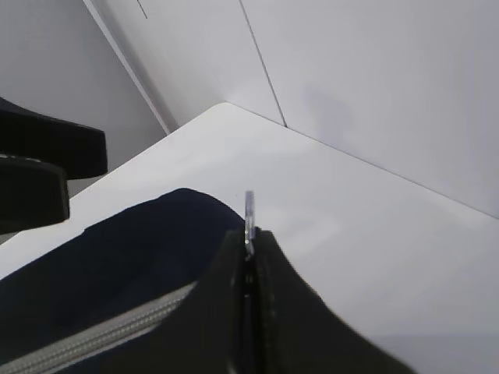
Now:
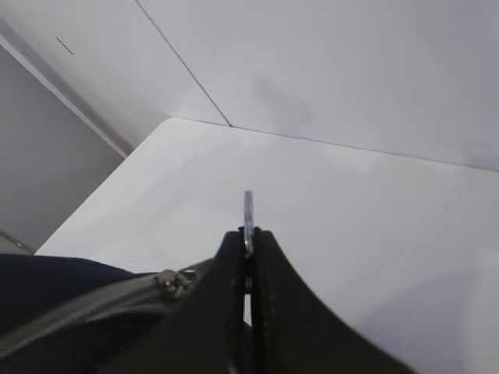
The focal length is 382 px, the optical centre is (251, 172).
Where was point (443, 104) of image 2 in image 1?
out of view
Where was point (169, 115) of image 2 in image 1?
[224, 99]
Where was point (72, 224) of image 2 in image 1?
[113, 181]
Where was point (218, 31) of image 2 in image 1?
[305, 34]
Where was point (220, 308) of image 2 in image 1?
on the gripper
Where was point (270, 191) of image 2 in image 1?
[315, 196]
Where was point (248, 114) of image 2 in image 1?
[307, 117]
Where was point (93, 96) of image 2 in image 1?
[154, 66]
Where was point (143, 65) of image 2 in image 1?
[216, 48]
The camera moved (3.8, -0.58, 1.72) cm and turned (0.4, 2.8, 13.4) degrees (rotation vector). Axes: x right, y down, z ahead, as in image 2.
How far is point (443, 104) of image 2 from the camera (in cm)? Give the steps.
In image 1: out of view, so can't triangulate
Depth ≈ 30.8 cm
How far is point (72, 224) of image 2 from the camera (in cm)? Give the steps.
In image 1: (113, 181)
Lens distortion: small
Without the rotation = (113, 181) rotated by (-0.4, -2.8, -13.4) degrees = (98, 218)
Shift in x = 98 - 72 = 26 px
Pixels from centre = 98 - 251 = -153 px
Depth = (focal length · move right - pixels from centre · move ahead) / shift = (382 · 3.8 - (-153) · 1.72) / 26 = (1451.6 - (-263.16)) / 26 = 1714.76 / 26 = 66.0 cm
